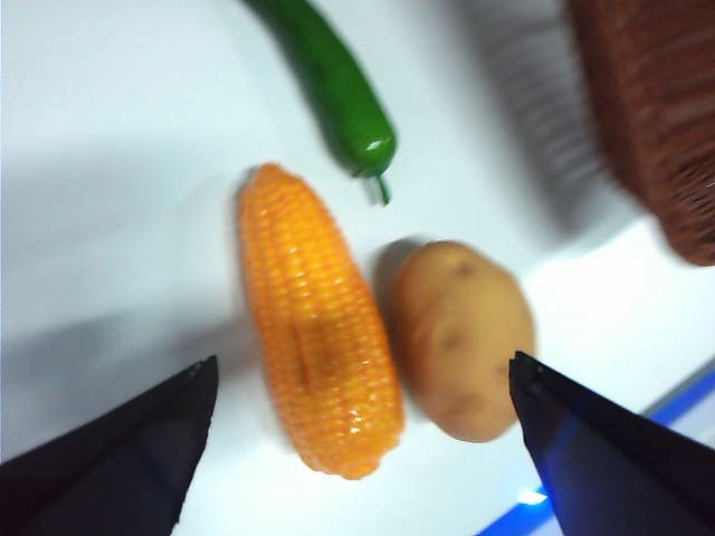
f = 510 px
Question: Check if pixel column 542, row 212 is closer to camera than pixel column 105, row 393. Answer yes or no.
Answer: no

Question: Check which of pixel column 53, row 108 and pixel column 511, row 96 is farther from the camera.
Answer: That's pixel column 511, row 96.

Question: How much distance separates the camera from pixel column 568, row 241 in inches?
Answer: Estimated at 12.3 in.

